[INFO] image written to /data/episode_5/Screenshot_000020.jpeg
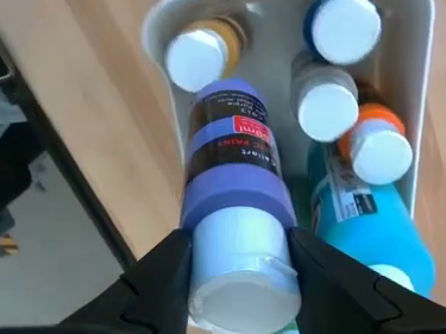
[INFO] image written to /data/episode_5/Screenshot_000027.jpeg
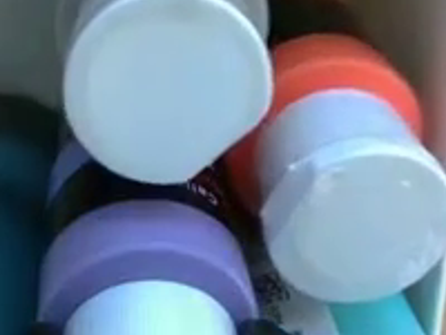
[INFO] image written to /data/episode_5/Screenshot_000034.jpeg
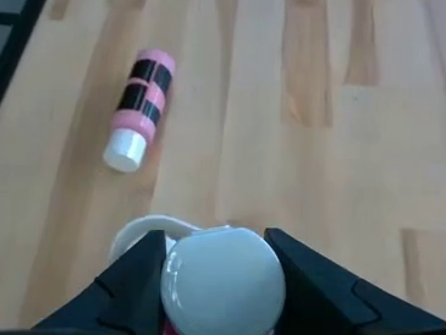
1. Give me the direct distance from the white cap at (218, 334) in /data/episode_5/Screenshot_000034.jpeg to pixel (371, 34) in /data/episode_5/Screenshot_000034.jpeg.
14.7 inches
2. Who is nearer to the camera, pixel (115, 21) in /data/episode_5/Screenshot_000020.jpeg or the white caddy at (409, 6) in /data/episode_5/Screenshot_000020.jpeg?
The white caddy at (409, 6) in /data/episode_5/Screenshot_000020.jpeg
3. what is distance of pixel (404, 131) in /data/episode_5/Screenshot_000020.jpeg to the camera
8.3 inches
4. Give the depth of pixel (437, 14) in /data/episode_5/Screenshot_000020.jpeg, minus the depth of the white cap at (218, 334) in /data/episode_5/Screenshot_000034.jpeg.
6.6 inches
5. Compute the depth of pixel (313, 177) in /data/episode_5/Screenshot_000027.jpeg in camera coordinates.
4.2 inches
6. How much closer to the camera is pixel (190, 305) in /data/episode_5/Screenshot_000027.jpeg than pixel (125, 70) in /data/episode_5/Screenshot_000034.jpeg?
9.8 inches
